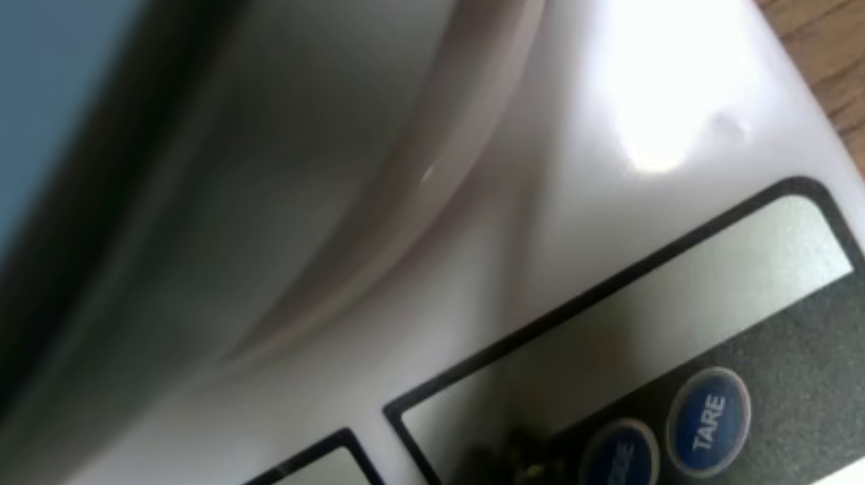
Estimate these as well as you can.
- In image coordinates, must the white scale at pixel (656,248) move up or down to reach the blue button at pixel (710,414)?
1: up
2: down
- 2
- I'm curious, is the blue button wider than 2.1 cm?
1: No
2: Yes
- 1
